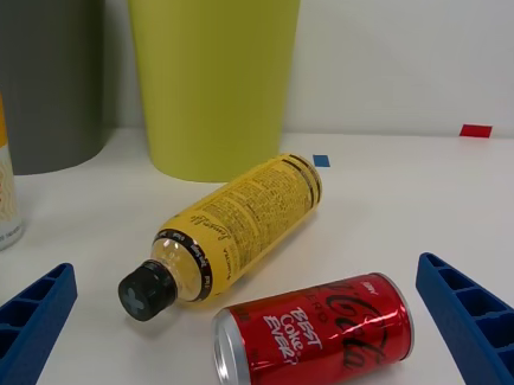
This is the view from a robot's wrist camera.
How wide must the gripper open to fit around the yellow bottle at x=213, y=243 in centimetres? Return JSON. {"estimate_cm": 6}
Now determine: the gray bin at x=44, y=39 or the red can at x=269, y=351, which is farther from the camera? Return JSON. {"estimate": "gray bin"}
